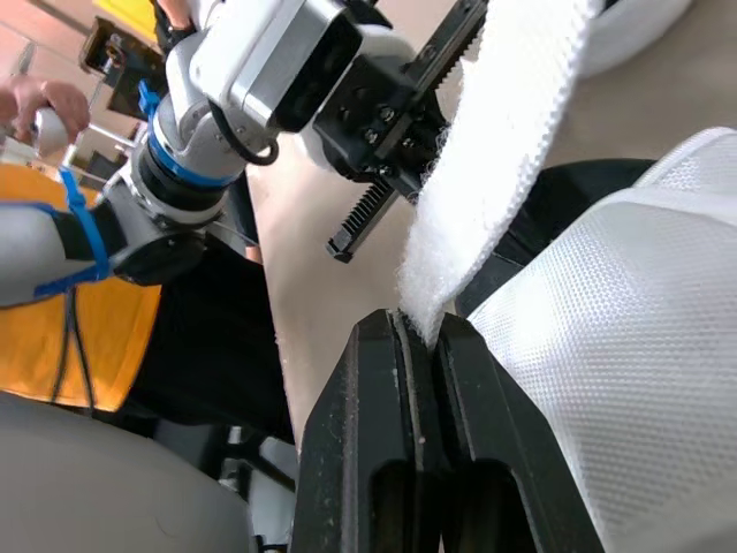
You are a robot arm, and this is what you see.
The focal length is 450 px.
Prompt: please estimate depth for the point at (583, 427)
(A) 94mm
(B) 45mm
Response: A

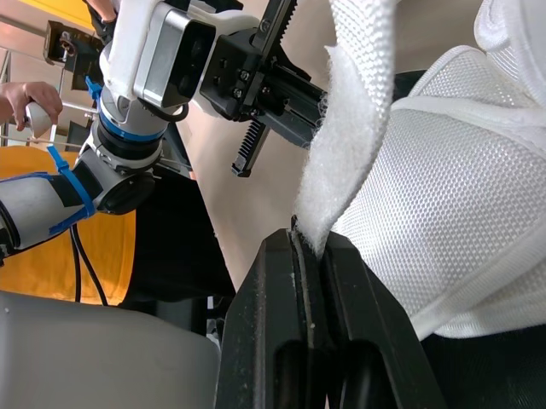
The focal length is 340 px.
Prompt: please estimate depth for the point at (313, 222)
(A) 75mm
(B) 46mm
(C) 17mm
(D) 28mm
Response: A

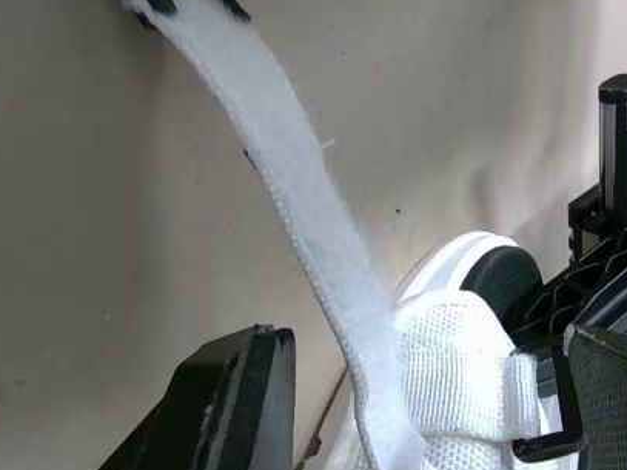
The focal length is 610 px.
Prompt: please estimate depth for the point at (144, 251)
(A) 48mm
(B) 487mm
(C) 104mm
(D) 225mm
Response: C

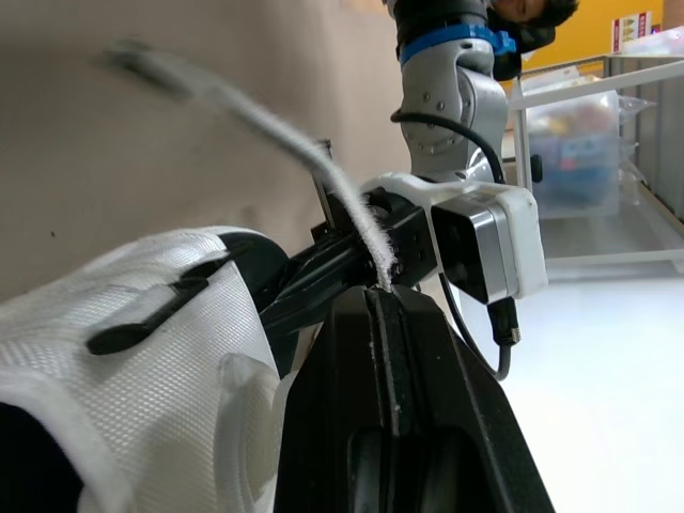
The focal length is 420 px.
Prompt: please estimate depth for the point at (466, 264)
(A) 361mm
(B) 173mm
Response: B

